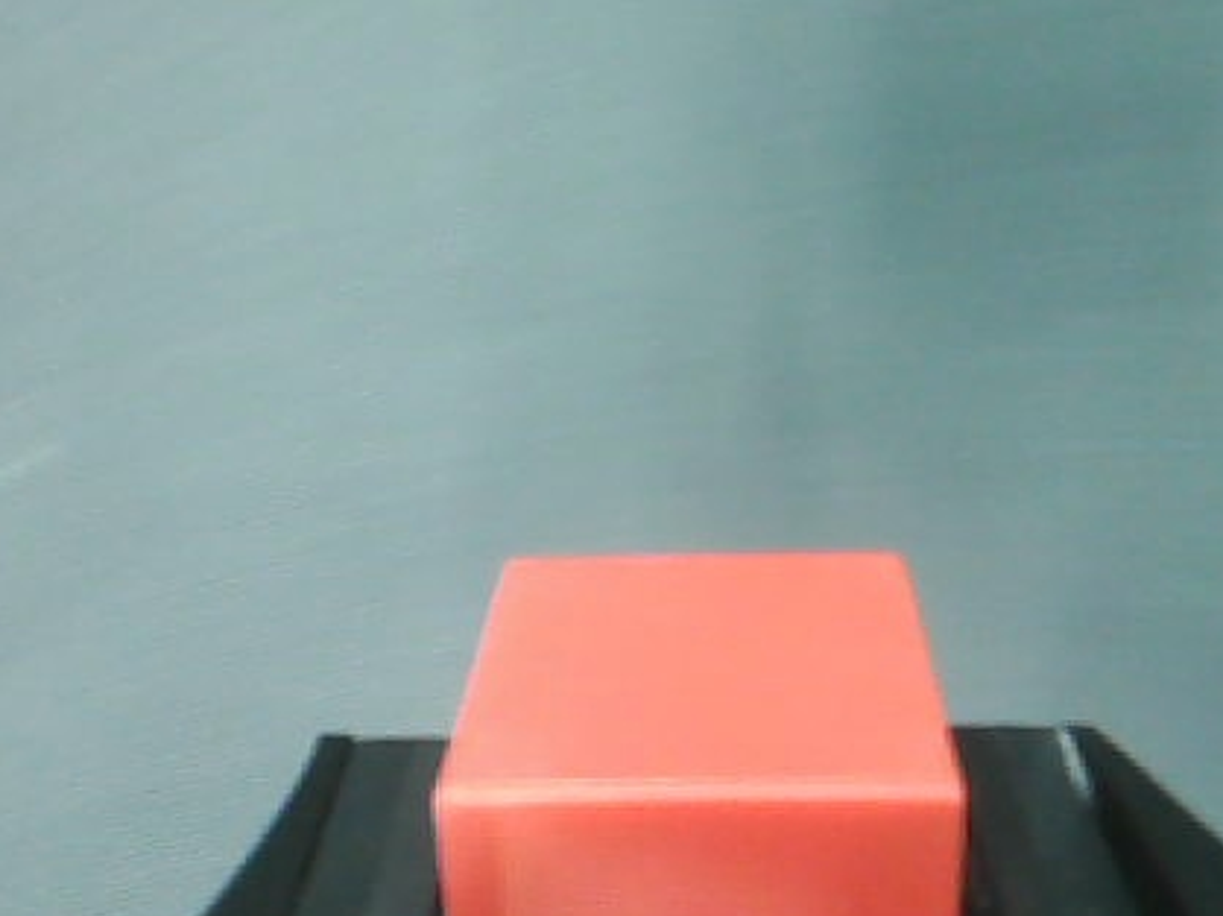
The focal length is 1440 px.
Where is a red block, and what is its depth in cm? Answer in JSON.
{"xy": [700, 791], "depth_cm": 9.0}
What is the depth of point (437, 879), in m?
0.09
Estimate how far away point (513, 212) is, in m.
0.27
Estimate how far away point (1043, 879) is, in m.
0.09
